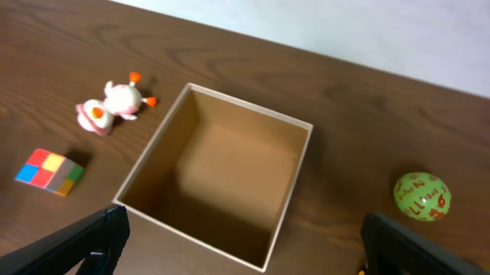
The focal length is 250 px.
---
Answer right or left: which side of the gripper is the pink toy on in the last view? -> Left.
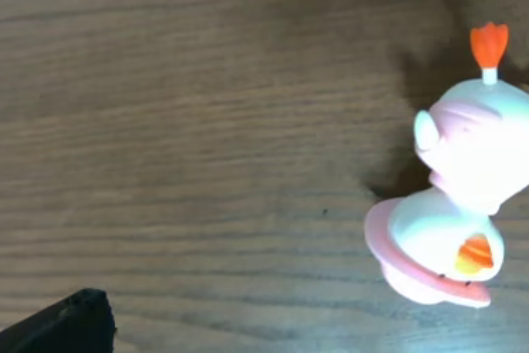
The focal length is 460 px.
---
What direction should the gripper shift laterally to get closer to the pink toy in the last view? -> Right.
